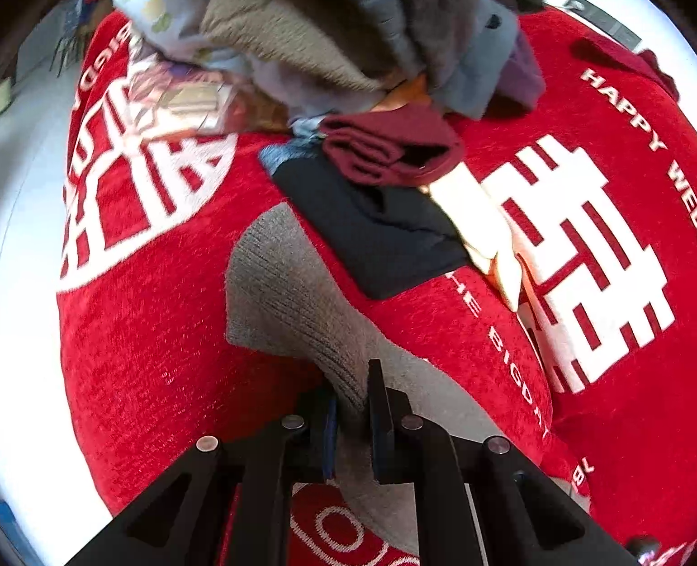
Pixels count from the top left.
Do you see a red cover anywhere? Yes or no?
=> Yes.
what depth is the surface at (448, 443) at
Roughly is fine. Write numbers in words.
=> Sixty-two millimetres.
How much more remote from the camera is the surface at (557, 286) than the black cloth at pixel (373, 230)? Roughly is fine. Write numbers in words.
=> Eighty-four millimetres.
